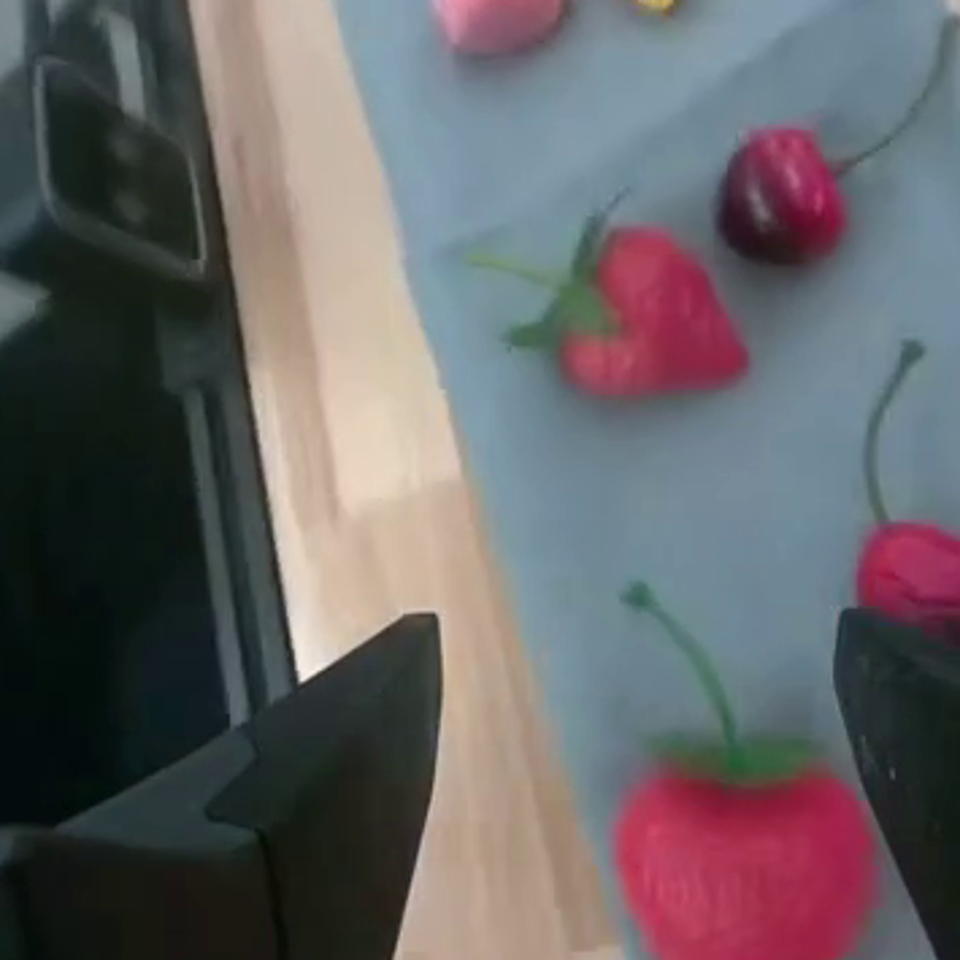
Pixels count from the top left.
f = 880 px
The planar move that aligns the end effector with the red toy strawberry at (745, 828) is 2 cm to the right and 3 cm down.
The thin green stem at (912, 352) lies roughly 8 cm from the fingertips.
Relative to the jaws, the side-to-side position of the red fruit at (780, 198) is 3 cm to the right.
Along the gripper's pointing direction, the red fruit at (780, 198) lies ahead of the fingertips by 7 cm.
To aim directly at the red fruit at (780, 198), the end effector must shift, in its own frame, up.
